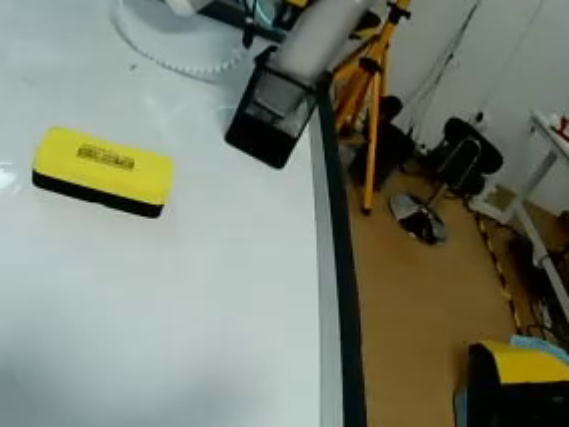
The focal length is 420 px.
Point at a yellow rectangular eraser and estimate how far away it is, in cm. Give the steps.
Location: (101, 169)
Edge pixels: (94, 201), (110, 143)
Span in pixels = sqrt((110 - 94)**2 + (201 - 143)**2) = 60 px
Physical span ~ 4.8 cm
Distance from the camera = focal length * physical span / span in pixels = 420 * 4.8 / 60 = 33.6 cm
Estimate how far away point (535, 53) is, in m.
2.309
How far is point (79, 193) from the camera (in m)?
0.318
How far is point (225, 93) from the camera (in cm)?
54.9
